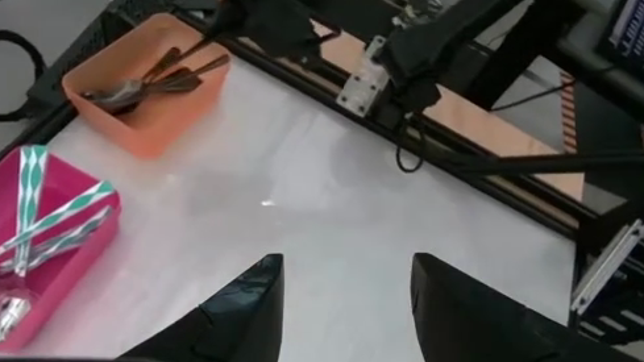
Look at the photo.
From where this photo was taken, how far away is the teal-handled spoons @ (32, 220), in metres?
0.416
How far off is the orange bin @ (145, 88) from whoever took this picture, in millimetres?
578
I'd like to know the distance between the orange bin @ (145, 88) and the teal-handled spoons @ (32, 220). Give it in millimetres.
237
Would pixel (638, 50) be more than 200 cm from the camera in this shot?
no
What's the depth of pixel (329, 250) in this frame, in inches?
21.7
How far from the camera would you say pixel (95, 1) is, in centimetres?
176.7
